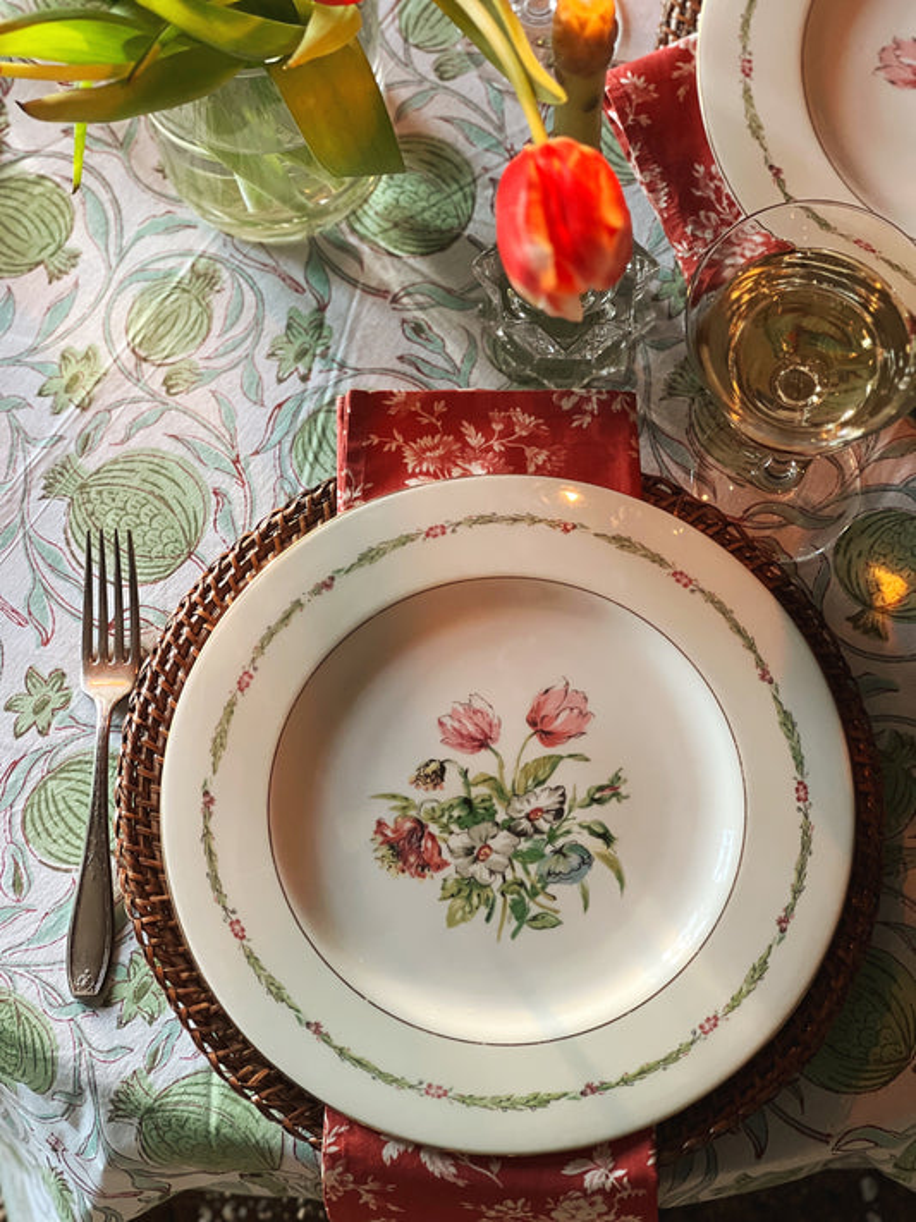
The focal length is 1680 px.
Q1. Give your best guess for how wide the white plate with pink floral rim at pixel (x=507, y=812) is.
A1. ~270 millimeters

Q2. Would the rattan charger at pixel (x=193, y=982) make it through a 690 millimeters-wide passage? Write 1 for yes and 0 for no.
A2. 1

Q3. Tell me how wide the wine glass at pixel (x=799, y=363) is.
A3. ~95 millimeters

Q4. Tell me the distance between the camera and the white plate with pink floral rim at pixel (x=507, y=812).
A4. ~668 millimeters

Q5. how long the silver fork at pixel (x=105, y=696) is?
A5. ~190 millimeters

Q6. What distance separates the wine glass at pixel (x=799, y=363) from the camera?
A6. ~706 millimeters

